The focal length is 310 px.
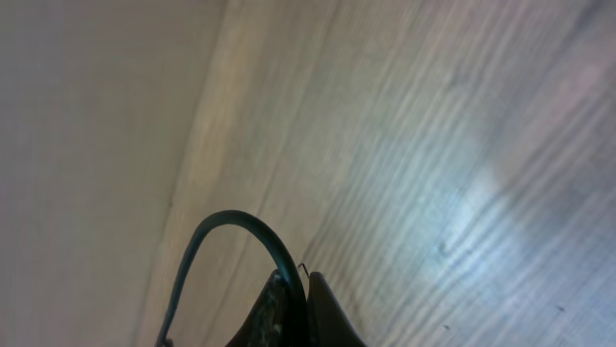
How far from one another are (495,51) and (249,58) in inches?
10.75

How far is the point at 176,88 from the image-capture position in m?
0.426

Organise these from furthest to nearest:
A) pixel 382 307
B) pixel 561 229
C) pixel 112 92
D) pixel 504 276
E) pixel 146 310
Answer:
pixel 146 310, pixel 112 92, pixel 382 307, pixel 504 276, pixel 561 229

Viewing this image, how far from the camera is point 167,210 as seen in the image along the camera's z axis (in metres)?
0.515

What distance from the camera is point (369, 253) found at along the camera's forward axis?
32.6 centimetres

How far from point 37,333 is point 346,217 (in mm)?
481

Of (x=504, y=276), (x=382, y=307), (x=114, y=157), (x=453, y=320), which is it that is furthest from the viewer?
(x=114, y=157)

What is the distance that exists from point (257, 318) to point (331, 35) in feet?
1.066

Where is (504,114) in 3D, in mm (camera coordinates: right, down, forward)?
(164, -47, 254)

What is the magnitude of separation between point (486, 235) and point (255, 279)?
0.926 feet

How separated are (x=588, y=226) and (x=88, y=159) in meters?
0.504

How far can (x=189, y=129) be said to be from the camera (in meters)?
0.473

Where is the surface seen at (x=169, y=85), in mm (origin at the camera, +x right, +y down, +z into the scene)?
(-181, -116, 416)

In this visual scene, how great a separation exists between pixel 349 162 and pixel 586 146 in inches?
7.52

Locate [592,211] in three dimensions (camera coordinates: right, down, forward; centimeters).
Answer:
(21.2, 2.9, 22.8)

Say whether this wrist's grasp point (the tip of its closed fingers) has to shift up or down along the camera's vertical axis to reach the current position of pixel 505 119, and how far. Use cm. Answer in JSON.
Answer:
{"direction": "up", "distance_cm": 7.8}

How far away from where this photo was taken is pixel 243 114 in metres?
0.411

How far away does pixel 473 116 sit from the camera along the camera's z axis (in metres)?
0.267

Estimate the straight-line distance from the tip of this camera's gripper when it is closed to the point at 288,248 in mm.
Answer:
296

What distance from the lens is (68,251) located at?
1.384ft

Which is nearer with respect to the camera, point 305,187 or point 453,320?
point 453,320

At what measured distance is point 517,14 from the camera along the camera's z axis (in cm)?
24.5

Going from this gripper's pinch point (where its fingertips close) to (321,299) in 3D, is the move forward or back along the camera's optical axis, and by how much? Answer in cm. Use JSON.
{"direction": "back", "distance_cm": 2.2}

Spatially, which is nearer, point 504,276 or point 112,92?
point 504,276

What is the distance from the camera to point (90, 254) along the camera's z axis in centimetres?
45.1

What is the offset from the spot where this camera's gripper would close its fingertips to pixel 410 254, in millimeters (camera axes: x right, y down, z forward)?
(102, 45, 208)

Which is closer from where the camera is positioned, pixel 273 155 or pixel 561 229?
pixel 561 229
